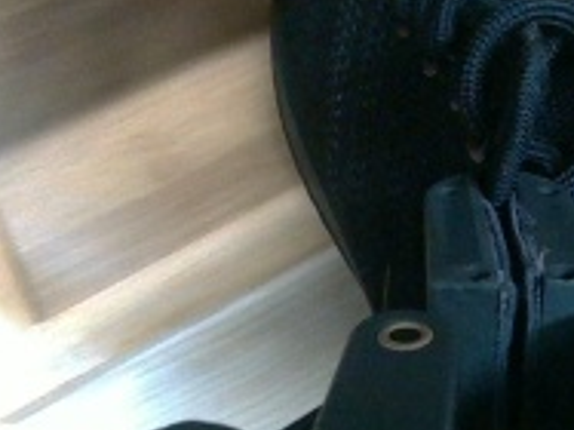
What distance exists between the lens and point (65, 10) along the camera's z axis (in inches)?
9.80

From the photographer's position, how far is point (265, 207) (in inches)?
8.35

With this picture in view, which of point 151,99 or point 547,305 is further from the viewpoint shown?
point 151,99

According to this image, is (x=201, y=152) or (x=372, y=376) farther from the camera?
(x=201, y=152)

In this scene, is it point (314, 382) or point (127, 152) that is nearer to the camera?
point (314, 382)

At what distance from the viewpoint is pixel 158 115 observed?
232 millimetres

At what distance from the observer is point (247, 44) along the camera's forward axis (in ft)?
0.773

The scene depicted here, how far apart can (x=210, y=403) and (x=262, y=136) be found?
0.277 ft

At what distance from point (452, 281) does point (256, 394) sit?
134 mm

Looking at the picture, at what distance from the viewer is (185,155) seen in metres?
0.226

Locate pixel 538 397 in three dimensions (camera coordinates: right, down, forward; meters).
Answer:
(0.032, 0.023, 0.080)

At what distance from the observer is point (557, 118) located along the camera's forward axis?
0.122 m

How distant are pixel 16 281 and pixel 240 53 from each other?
9.9 cm

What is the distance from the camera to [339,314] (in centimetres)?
20.7

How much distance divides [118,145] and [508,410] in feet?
0.573

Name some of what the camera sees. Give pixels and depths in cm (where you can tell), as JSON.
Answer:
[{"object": "black lace-up shoe", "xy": [394, 38]}, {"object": "wooden shoe rack", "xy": [84, 118], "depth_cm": 23.5}]

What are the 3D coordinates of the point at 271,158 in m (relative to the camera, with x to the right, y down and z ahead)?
(-0.004, -0.018, 0.221)

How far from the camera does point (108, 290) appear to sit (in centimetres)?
21.0
